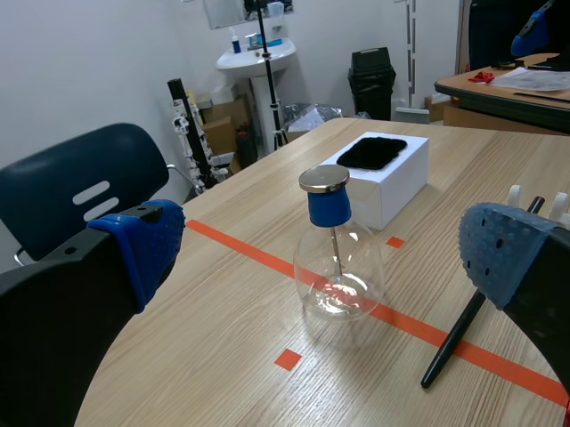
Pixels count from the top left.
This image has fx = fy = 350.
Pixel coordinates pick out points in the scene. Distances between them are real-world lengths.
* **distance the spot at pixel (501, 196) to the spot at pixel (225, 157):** 216.1 centimeters.
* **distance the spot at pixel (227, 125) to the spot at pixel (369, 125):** 182.3 centimeters.
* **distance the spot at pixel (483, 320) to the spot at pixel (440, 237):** 14.1 centimeters.
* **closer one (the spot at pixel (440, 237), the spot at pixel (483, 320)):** The spot at pixel (483, 320).
